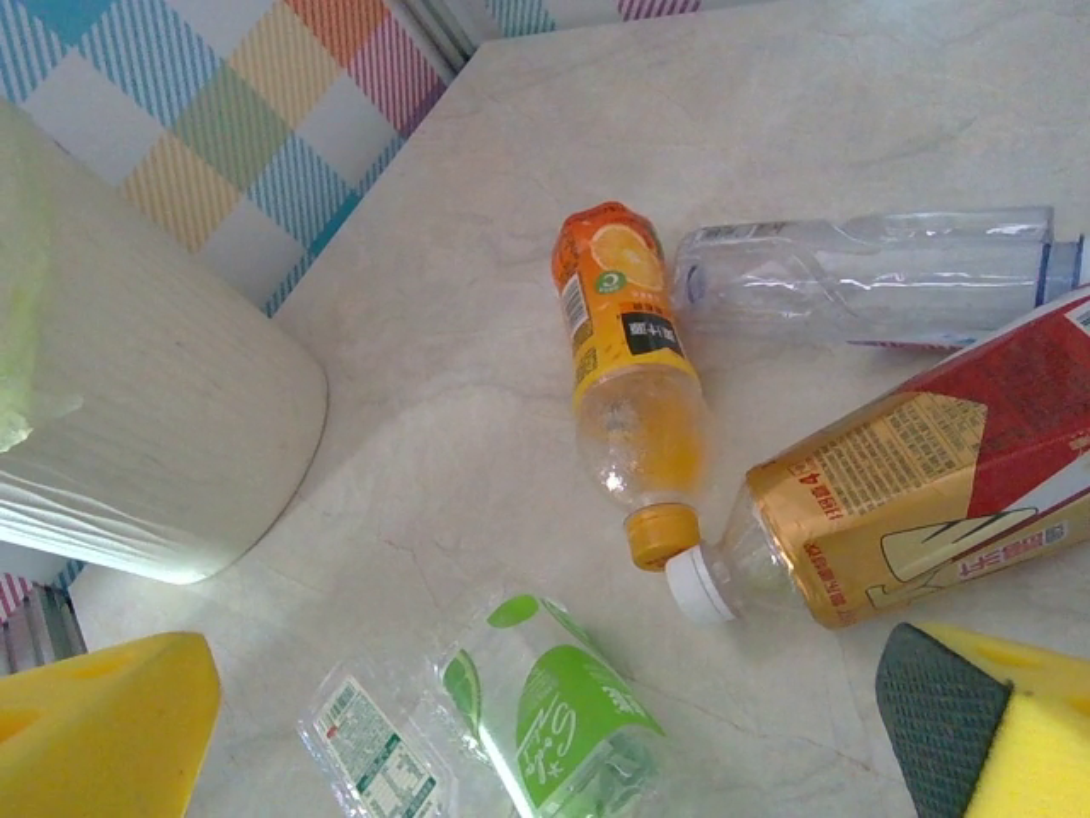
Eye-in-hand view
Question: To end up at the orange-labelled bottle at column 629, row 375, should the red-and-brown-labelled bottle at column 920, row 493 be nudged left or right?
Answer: left

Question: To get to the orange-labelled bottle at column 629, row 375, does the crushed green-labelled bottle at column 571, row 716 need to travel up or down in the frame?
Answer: up

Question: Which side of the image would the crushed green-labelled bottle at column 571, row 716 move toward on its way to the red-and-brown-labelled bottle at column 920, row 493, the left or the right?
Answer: right

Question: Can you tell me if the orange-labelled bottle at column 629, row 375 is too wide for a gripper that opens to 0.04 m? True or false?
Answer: true

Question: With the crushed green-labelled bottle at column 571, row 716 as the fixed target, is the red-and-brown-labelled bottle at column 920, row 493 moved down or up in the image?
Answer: down

